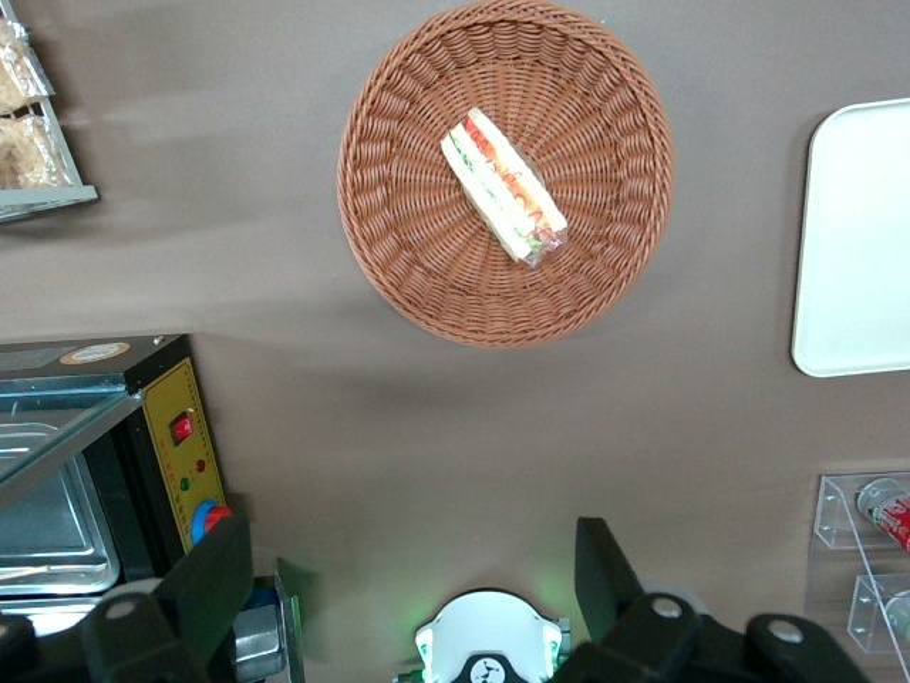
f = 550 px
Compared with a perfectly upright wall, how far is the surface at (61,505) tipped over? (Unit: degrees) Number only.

83

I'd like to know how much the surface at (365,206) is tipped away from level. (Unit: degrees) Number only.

61

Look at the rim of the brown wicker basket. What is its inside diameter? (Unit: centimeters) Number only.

27.3

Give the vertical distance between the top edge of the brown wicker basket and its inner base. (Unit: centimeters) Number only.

4.7

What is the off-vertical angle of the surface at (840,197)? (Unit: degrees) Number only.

90

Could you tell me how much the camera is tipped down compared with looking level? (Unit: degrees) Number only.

71

